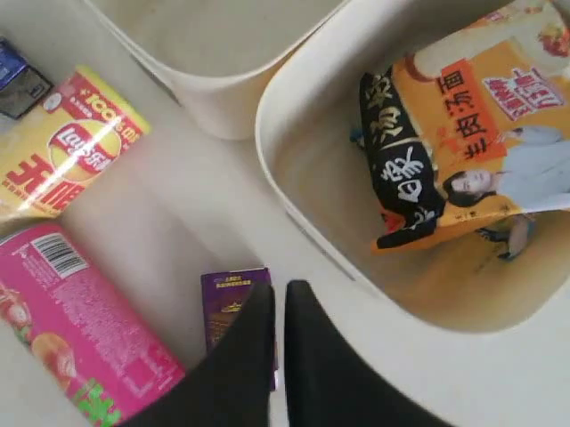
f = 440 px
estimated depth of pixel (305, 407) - 6.4 centimeters.
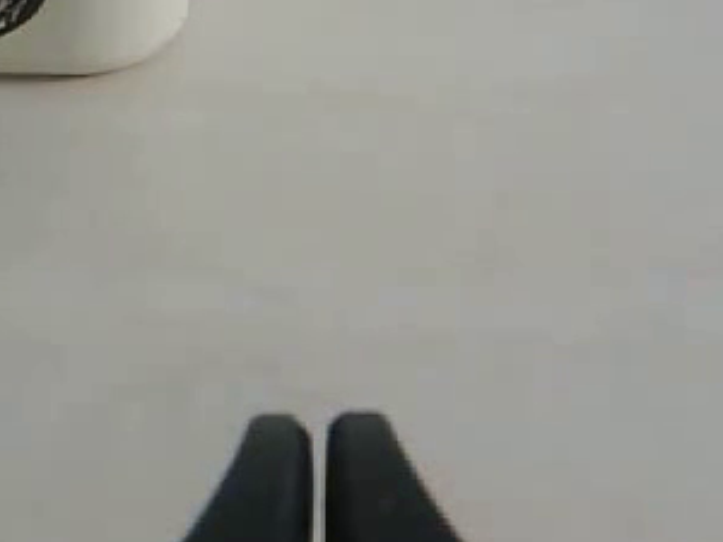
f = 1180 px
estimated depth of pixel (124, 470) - 33.1 centimeters.
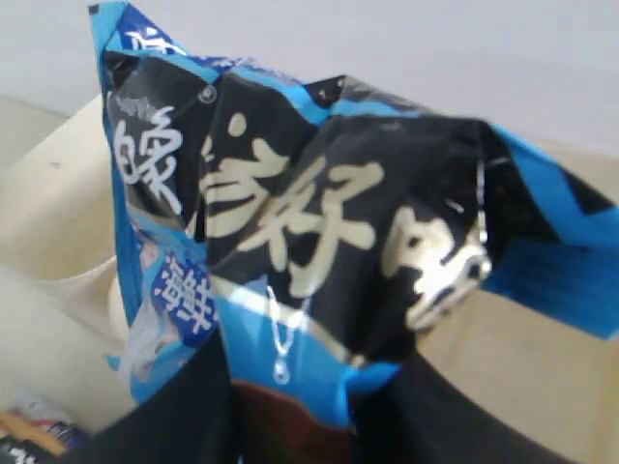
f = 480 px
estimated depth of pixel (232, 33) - 42.9 centimeters.
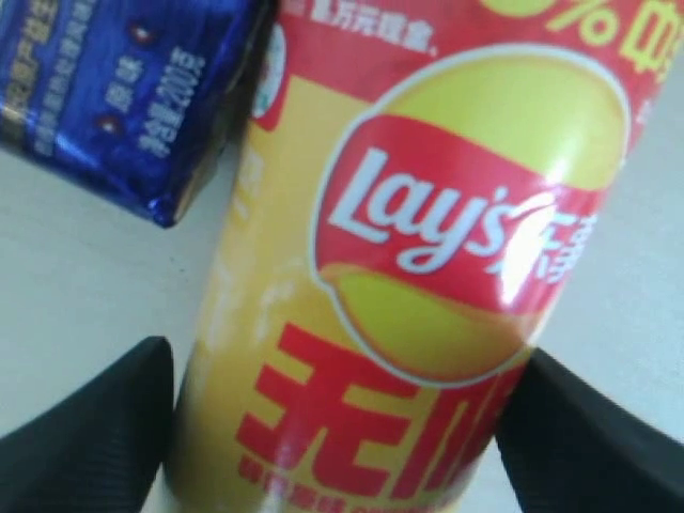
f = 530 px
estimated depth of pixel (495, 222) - 7.3 centimeters.
